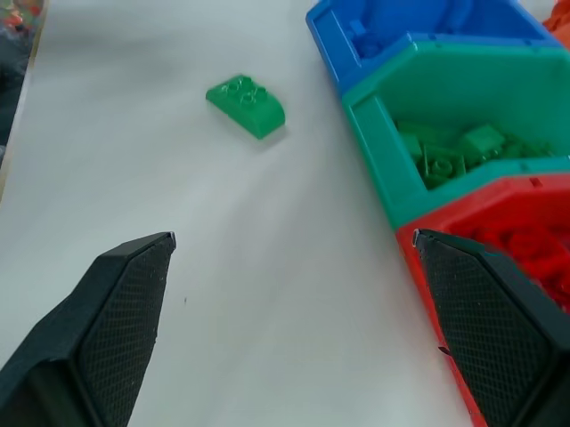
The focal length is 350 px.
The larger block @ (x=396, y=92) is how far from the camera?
About 258 millimetres
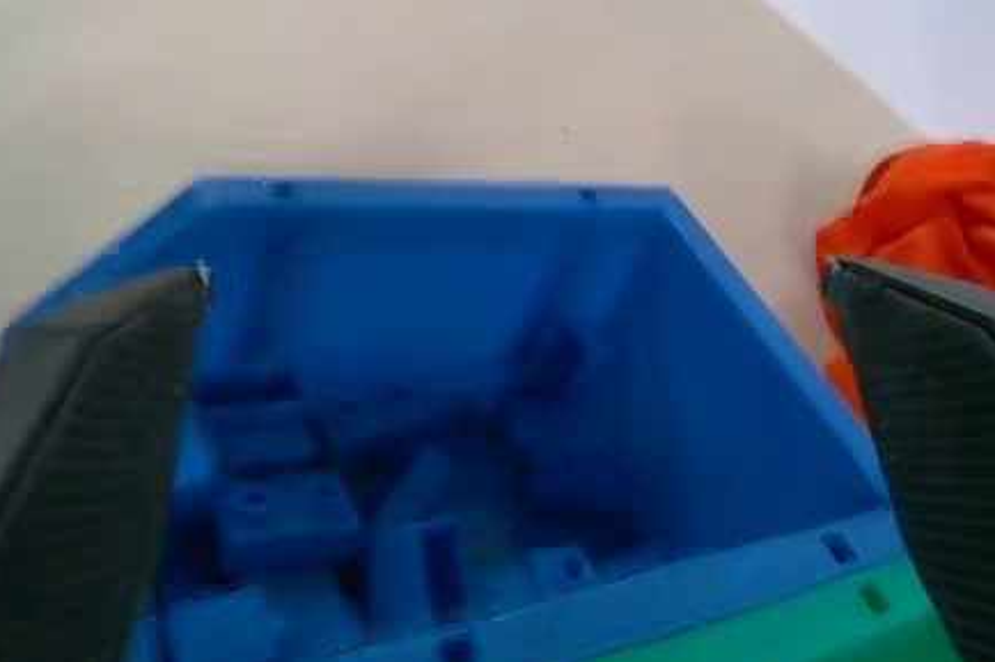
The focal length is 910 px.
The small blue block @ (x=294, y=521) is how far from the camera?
About 197 millimetres
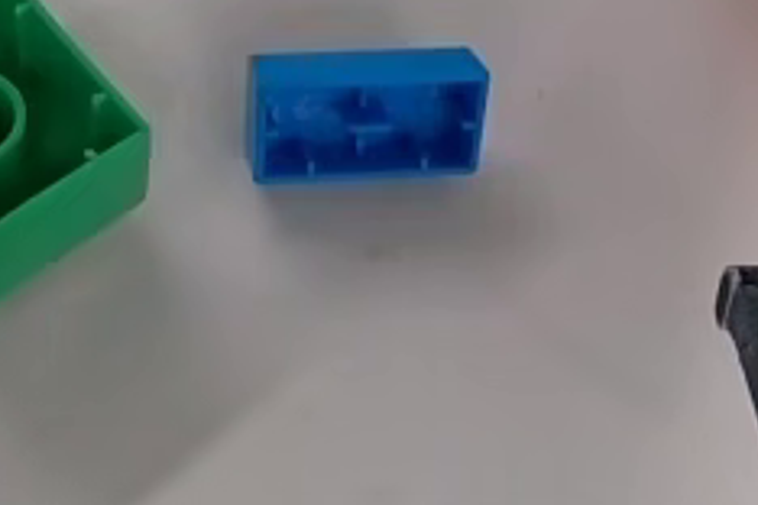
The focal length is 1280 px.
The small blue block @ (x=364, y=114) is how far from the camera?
About 174 millimetres
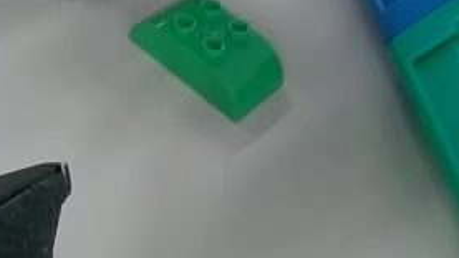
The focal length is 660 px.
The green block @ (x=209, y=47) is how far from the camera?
About 261 millimetres
